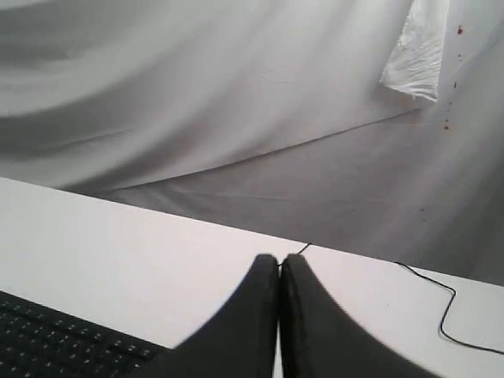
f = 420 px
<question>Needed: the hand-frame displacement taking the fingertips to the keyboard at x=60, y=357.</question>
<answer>Left 23.0 centimetres, then down 26.0 centimetres, then forward 27.1 centimetres</answer>
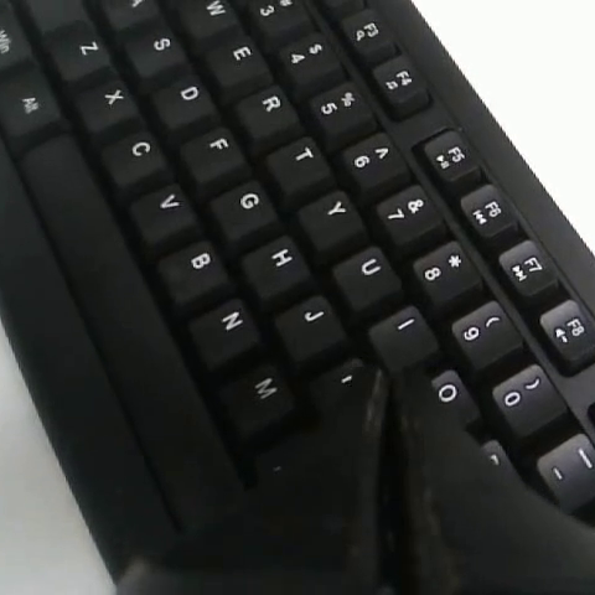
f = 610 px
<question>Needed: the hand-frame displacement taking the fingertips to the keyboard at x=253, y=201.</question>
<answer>Left 3.5 centimetres, then up 3.4 centimetres, then forward 6.1 centimetres</answer>
